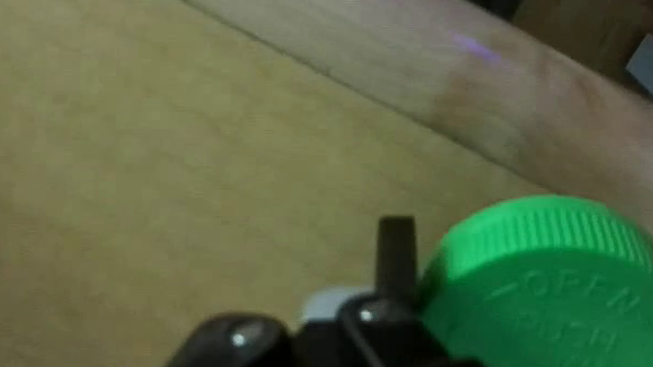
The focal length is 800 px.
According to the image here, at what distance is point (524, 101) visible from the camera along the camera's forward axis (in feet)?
0.598

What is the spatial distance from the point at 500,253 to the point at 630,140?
5.9 centimetres

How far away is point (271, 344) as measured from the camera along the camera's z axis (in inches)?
4.49

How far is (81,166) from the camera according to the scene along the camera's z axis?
0.637 feet

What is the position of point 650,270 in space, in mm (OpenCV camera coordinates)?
(61, 16, 146)

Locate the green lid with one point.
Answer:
[561,338]

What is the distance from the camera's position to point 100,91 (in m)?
0.186

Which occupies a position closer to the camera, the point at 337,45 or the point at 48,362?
the point at 337,45

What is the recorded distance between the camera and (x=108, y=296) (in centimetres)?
20.8

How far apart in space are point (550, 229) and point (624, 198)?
0.047 metres

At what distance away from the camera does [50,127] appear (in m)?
0.191

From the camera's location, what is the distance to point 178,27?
7.05 inches

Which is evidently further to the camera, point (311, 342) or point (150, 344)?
point (150, 344)

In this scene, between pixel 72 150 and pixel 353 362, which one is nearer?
pixel 353 362

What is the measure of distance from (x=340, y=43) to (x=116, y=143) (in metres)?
0.057

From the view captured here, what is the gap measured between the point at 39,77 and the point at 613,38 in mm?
871

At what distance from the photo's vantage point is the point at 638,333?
0.150 m

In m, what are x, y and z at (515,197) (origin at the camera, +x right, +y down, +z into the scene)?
(0.045, 0.003, 0.188)
